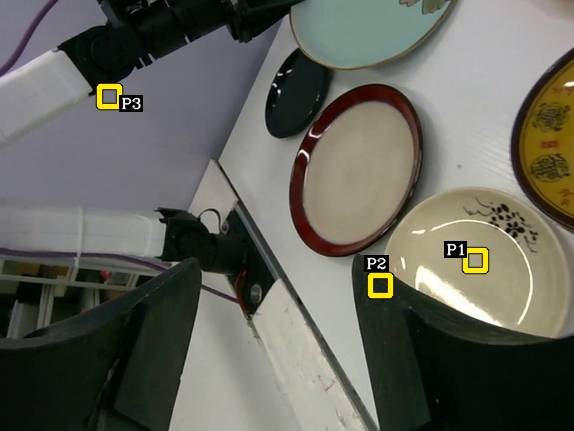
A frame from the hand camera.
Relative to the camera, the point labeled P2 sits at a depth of 4.2 inches.
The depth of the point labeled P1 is 11.3 inches.
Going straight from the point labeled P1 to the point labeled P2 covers 8.7 inches.
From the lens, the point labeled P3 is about 25.3 inches away.
